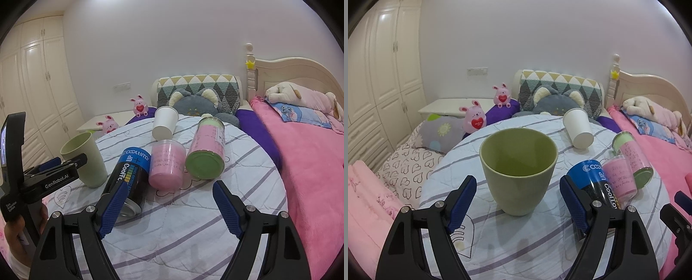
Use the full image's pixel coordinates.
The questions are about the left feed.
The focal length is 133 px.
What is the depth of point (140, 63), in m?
1.09
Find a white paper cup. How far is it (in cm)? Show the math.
Pixel: (164, 124)
Edge pixels: (153, 122), (176, 125)
Apparent size = sqrt((176 - 153)^2 + (125 - 122)^2) = 23 px
Physical size: about 6.0 cm
Depth = focal length * physical size / apparent size = 133 * 6.0 / 23 = 34.7 cm
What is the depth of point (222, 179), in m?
0.22
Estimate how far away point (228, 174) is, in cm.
22.4
